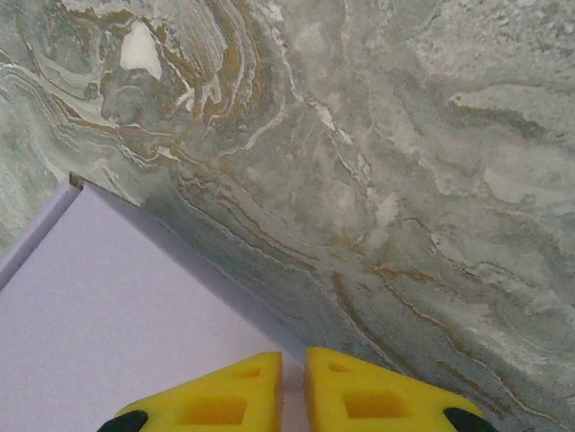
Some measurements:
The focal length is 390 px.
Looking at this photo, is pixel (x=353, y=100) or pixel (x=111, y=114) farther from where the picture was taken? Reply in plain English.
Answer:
That would be pixel (x=111, y=114).
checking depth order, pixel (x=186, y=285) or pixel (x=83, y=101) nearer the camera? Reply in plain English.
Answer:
Pixel (x=186, y=285) is in front.
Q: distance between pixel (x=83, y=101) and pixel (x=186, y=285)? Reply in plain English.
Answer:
~10 cm
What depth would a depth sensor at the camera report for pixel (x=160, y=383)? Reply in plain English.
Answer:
11 cm from the camera.
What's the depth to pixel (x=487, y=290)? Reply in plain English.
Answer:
Somewhere near 10 cm.
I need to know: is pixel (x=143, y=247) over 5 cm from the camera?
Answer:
yes
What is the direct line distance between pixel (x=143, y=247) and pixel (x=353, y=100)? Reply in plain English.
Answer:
About 7 cm apart.
